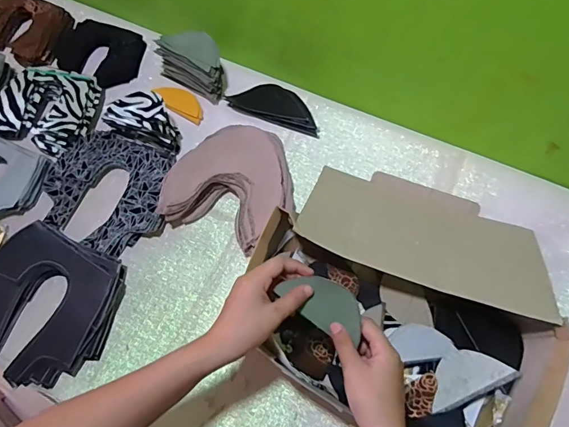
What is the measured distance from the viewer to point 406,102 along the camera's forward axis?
0.676 metres

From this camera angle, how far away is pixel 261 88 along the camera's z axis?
0.715 meters

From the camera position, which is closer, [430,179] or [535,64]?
[535,64]

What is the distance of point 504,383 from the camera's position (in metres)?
0.517

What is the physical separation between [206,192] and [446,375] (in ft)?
1.298

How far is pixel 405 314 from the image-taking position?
557 millimetres

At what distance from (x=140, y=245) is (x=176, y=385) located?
0.282 m

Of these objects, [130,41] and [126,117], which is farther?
[130,41]

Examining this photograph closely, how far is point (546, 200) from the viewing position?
637 millimetres

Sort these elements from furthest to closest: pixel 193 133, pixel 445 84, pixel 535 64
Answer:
pixel 193 133
pixel 445 84
pixel 535 64

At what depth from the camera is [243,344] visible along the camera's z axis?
1.294ft

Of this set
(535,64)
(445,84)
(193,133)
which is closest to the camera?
(535,64)

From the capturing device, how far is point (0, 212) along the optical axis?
0.596m

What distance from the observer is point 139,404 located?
1.202 ft

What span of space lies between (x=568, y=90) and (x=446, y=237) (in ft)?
0.754

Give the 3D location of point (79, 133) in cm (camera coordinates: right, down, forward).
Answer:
(-33.2, -13.0, 64.0)

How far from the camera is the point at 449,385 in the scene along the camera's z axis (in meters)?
0.516

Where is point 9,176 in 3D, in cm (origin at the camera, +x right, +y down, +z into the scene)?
(-43.0, -5.9, 61.6)

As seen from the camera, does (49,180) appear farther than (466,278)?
Yes

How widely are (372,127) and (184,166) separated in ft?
1.052

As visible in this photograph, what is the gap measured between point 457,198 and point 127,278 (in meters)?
0.505

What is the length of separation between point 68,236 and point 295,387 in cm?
38.6

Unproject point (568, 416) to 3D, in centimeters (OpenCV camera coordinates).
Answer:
(33.6, 24.0, 53.6)
